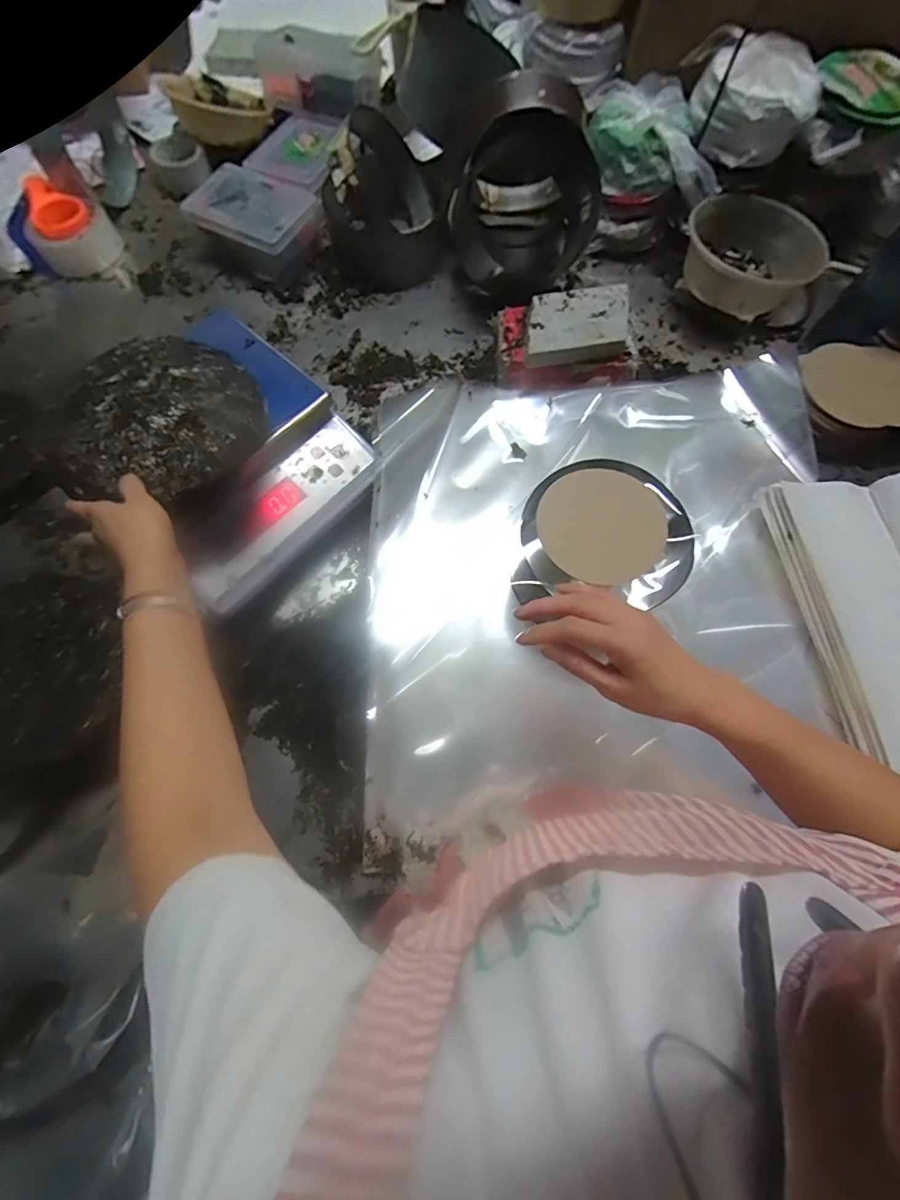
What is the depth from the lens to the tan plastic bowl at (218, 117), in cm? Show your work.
Opposite edges: (156, 82), (266, 134)
True size across the line of sight ≈ 22.3 cm
Size in the image = √((266 − 156)² + (134 − 82)²) = 122 px
Focal length ≈ 480 px
Depth = focal length × true size / size in the image = 480 × 22.3 / 122 = 87.7 cm
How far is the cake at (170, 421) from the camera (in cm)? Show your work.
Opposite edges: (46, 427), (269, 427)
True size across the line of sight ≈ 23.4 cm
Size in the image = 269 − 46 = 223 px
Depth = focal length × true size / size in the image = 480 × 23.4 / 223 = 50.4 cm
